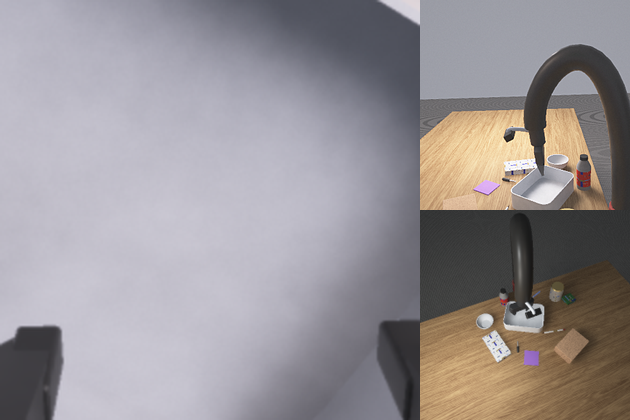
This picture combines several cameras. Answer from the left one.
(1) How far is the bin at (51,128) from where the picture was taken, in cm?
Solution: About 24.4 centimeters
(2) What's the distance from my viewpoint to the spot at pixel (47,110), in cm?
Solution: About 24.1 centimeters
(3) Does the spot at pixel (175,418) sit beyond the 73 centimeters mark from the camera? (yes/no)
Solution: No
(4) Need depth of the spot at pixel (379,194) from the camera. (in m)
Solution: About 0.262 meters
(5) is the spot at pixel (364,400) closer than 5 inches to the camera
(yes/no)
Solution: No
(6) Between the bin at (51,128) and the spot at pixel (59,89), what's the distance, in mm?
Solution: About 12 millimeters
